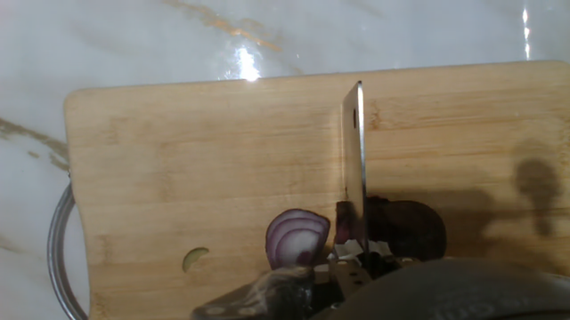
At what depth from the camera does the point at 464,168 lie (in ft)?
0.879

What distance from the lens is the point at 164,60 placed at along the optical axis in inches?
11.14

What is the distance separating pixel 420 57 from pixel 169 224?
0.207m

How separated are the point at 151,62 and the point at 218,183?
0.322ft

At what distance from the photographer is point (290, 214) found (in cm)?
26.3

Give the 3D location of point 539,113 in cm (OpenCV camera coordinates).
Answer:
(16.3, -3.2, 26.5)

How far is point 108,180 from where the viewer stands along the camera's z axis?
0.886ft

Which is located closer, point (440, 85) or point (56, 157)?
point (440, 85)

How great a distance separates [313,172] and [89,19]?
0.616ft

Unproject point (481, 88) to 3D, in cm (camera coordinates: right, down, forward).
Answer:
(12.4, -4.8, 26.4)

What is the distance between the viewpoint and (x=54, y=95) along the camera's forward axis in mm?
285

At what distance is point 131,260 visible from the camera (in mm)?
274

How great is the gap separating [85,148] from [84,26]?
87mm

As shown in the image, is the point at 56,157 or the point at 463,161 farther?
the point at 56,157

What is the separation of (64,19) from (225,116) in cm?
13.4

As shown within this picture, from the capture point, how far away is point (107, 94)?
265 millimetres

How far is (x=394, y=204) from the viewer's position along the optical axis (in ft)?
0.871

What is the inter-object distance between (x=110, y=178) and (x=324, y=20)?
0.594 ft

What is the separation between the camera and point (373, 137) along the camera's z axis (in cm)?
26.6

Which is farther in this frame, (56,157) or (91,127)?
(56,157)

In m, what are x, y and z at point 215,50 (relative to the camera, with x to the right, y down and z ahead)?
(-0.053, -0.079, 0.282)
